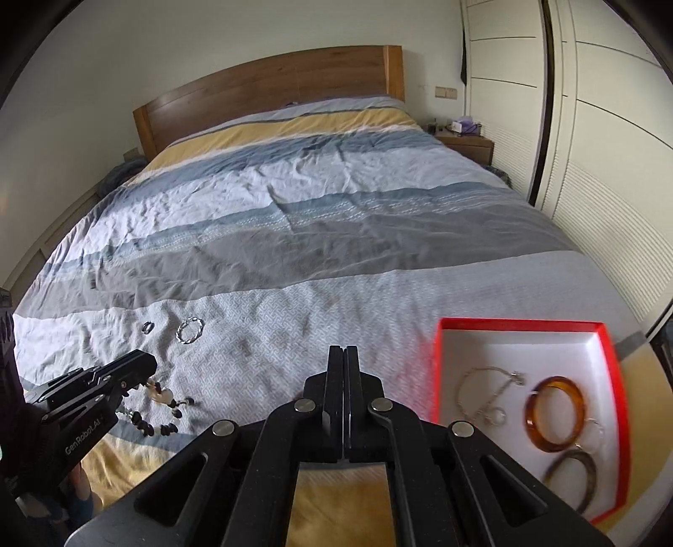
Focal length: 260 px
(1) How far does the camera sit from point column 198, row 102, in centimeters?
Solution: 115.8
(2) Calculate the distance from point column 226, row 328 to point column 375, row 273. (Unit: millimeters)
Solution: 186
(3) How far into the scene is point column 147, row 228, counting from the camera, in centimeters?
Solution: 52.0
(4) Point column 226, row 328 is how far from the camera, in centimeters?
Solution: 27.4
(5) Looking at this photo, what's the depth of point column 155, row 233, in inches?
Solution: 19.3
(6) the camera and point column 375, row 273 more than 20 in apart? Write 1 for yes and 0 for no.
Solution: 0
